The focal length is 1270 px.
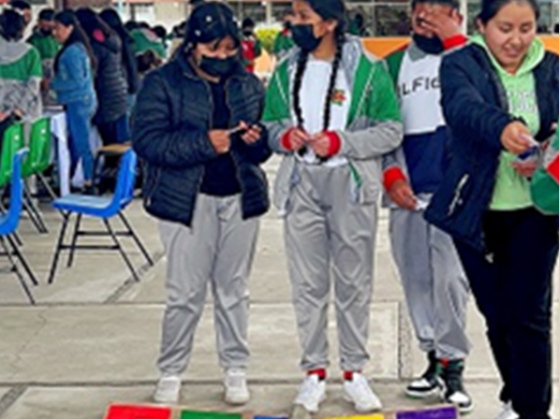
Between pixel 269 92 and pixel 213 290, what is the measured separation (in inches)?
32.9

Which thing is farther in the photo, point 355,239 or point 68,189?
point 68,189

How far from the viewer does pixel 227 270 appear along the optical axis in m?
4.99

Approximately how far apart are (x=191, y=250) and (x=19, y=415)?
3.12 ft

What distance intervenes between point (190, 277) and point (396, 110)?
1027 millimetres

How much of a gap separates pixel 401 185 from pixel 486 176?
77cm

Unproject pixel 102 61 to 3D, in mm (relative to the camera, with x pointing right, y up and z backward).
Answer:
(-1564, 1311, -11260)

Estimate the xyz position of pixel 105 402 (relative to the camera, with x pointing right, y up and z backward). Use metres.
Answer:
(-0.70, -0.78, -5.12)

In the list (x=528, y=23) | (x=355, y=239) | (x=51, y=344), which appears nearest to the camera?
(x=528, y=23)

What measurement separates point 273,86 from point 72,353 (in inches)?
72.7

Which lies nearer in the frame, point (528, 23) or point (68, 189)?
point (528, 23)

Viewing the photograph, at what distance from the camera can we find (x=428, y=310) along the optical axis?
502cm

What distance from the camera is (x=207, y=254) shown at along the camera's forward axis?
4941mm

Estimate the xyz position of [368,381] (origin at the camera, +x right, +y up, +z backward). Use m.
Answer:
(0.37, -0.71, -5.27)

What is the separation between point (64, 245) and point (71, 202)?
3.49 ft

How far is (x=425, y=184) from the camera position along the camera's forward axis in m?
4.90

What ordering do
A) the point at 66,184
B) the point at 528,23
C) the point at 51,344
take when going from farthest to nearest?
1. the point at 66,184
2. the point at 51,344
3. the point at 528,23

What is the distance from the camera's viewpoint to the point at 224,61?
4.83 metres

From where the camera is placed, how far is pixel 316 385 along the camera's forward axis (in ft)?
16.0

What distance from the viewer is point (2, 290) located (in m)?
7.30

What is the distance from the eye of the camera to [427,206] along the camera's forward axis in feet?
14.8

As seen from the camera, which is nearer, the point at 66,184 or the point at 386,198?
the point at 386,198

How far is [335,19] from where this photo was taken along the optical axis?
4.66m
